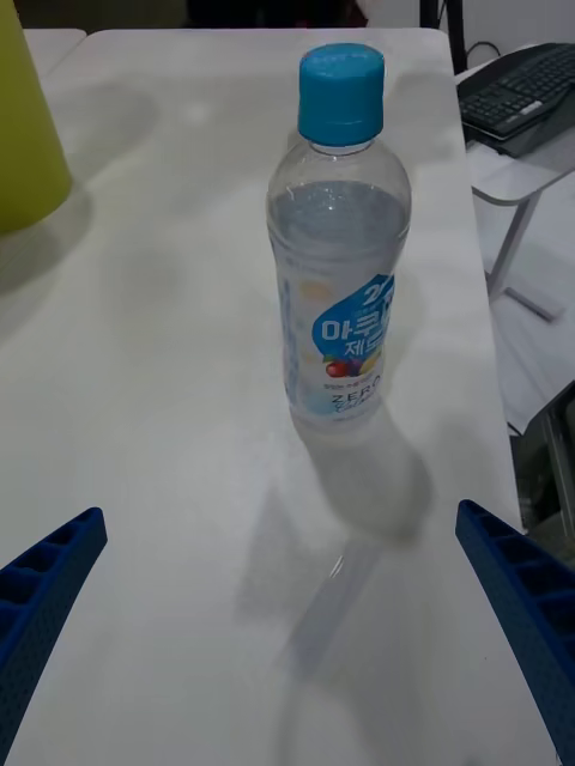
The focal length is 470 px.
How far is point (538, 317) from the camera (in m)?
1.45
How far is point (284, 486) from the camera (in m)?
0.30
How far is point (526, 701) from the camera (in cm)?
22.6
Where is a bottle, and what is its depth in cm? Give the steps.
Position in the image: (338, 219)
Opposite edges: (270, 236), (405, 236)
Apparent span = 405 - 270 = 135 px
Actual span ≈ 5.8 cm
Distance = focal length · actual span / apparent span = 470 · 5.8 / 135 = 20.2 cm
